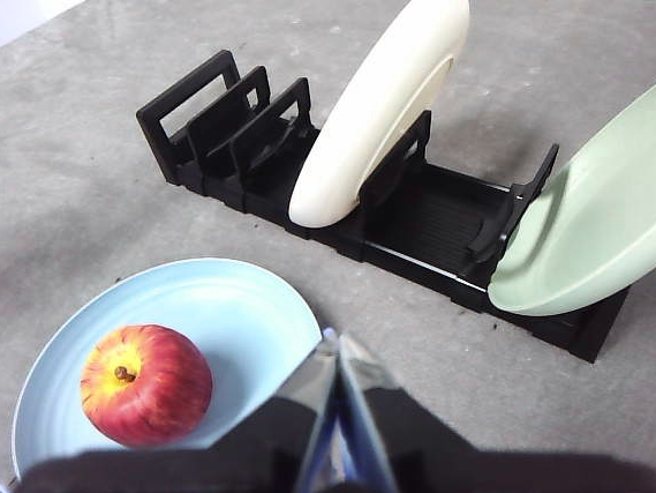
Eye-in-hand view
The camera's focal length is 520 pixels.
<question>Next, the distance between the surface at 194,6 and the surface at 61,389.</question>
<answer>approx. 24in</answer>
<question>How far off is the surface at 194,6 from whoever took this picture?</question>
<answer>approx. 30in</answer>
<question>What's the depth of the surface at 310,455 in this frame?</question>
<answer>approx. 3in</answer>
